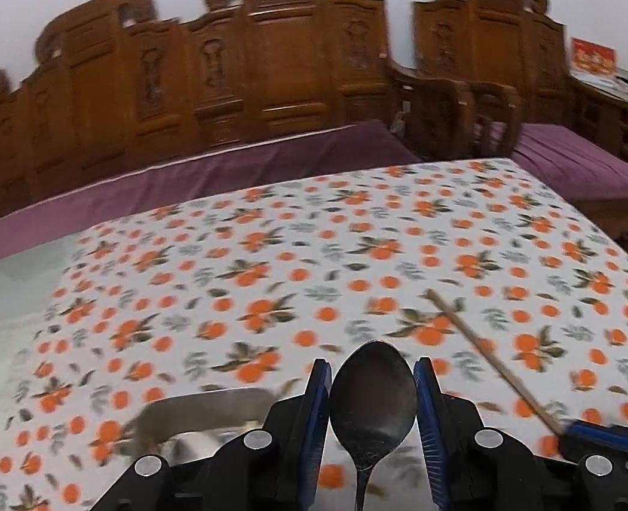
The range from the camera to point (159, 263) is 49 centimetres.
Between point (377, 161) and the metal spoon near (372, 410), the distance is 94 centimetres.
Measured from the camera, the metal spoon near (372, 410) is 10 centimetres away.
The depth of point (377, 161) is 98 centimetres.
